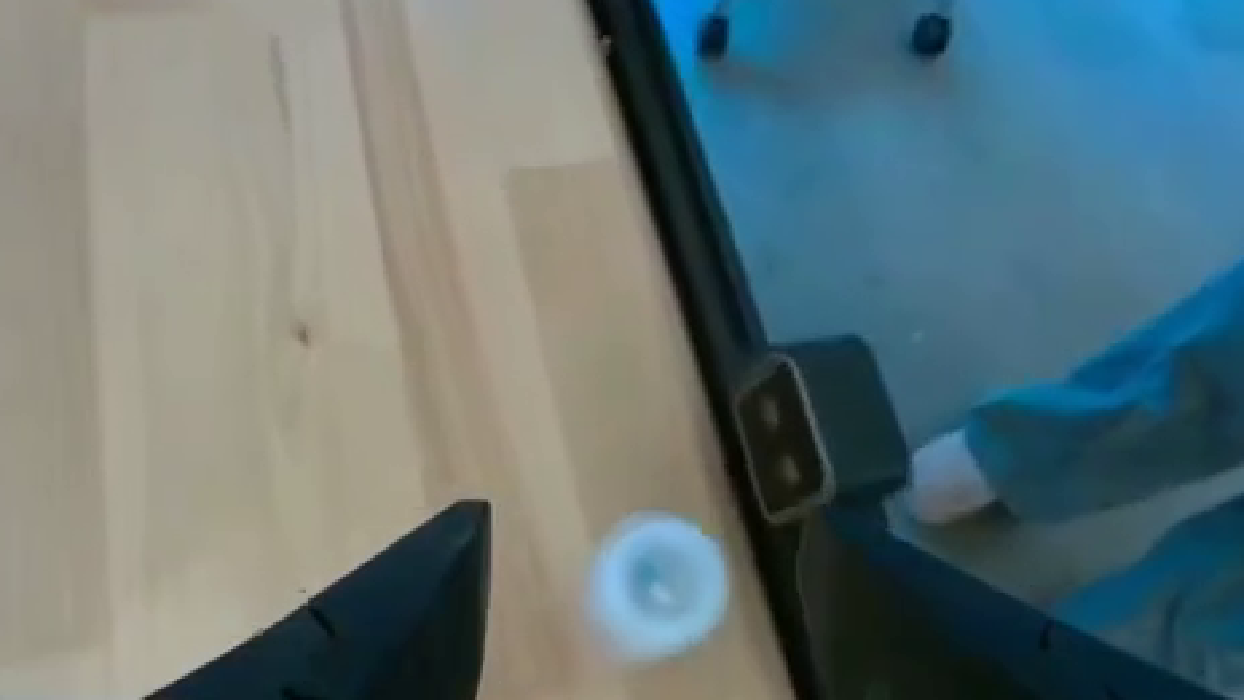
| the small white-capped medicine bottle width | 3.4 cm |
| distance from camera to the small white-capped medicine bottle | 21.1 cm |
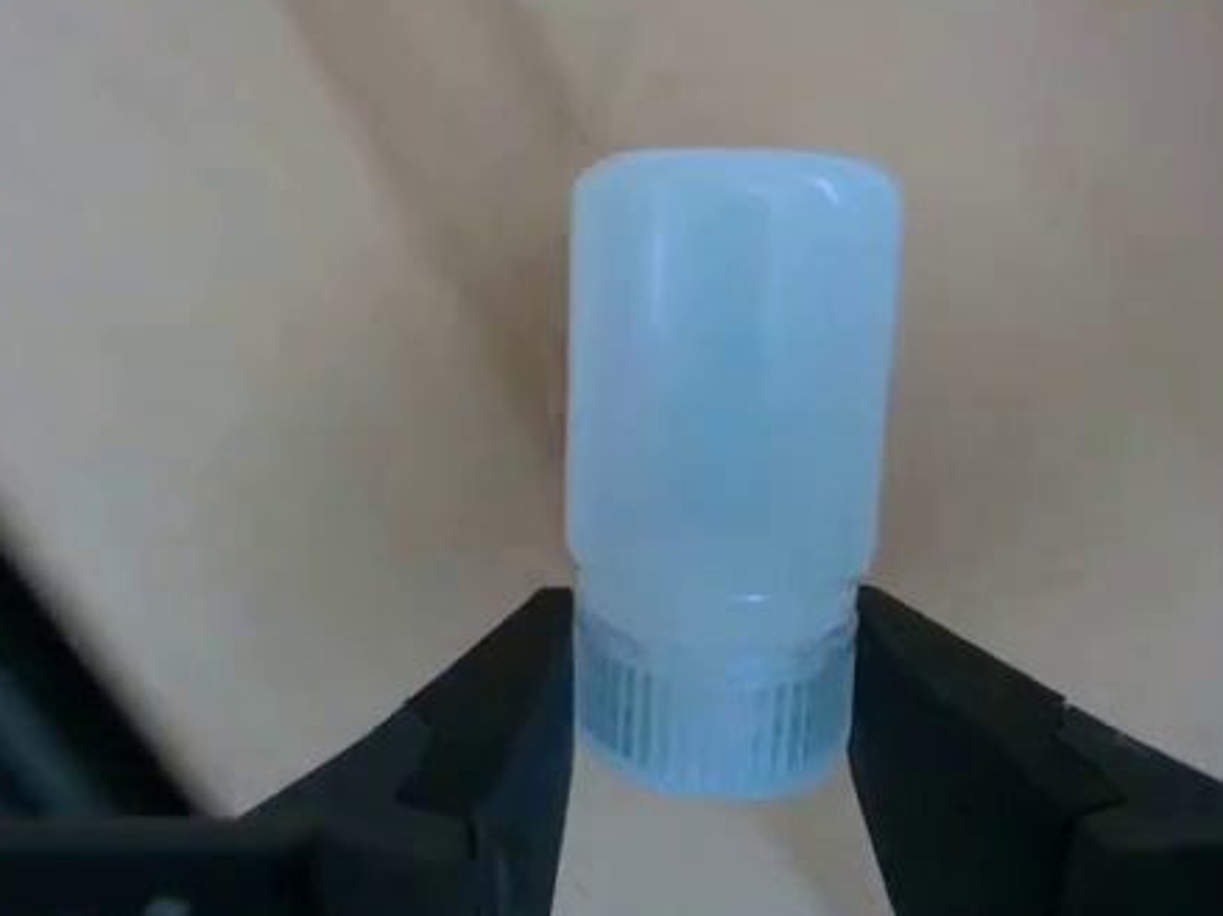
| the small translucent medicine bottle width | 3.4 cm |
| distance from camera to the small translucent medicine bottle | 8.9 cm |
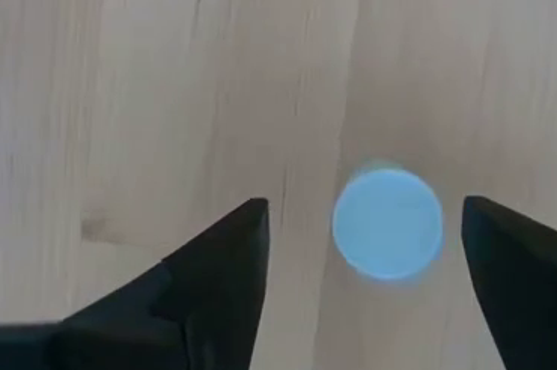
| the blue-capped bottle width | 2.5 cm |
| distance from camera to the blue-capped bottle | 11.3 cm |
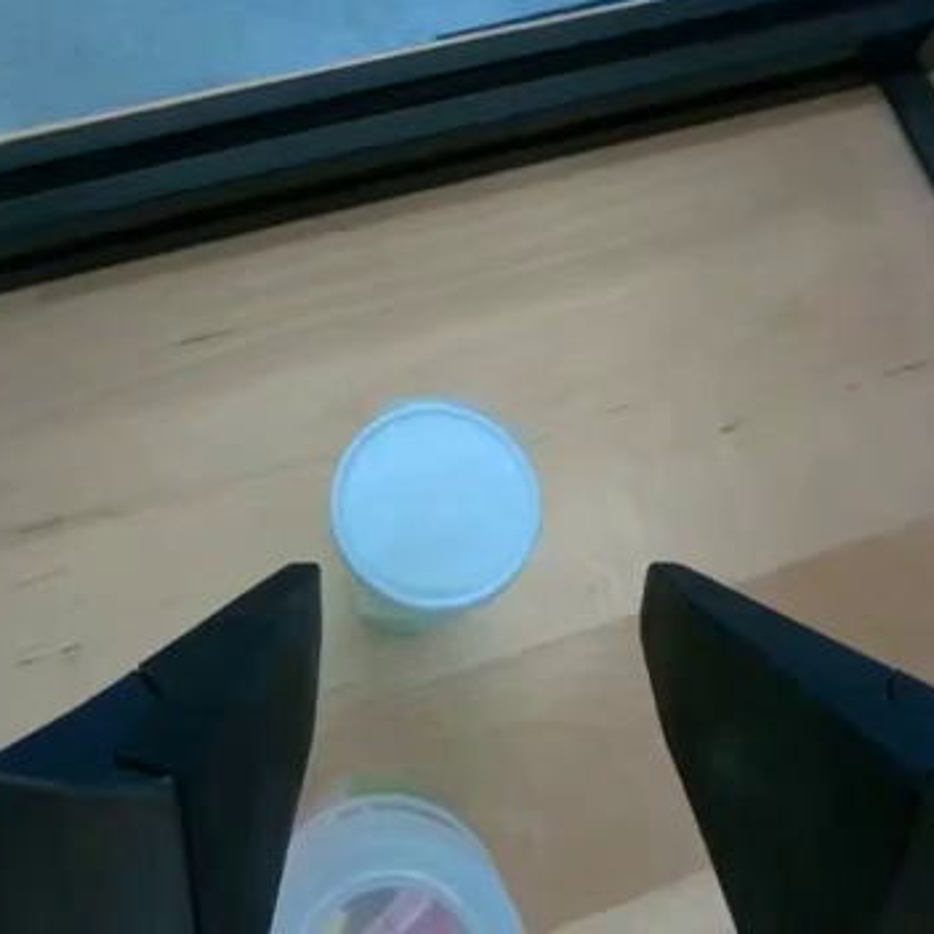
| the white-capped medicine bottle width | 2.6 cm |
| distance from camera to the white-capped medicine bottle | 10.5 cm |
